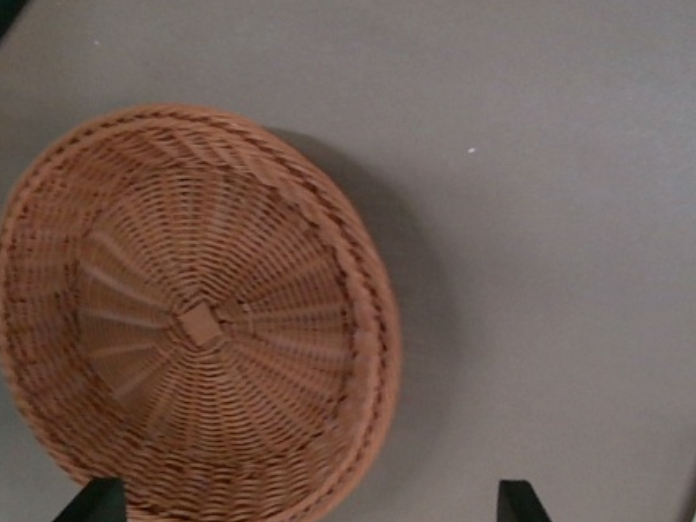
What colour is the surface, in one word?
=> Grey
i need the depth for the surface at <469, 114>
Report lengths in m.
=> 0.38
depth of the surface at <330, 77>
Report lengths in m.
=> 0.40
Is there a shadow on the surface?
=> Yes, there is a soft shadow on the surface.
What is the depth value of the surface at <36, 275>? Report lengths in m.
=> 0.45
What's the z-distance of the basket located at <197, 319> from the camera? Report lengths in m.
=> 0.44
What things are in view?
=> A round woven basket on a grey surface, with two dark gripper tips at the bottom edge.
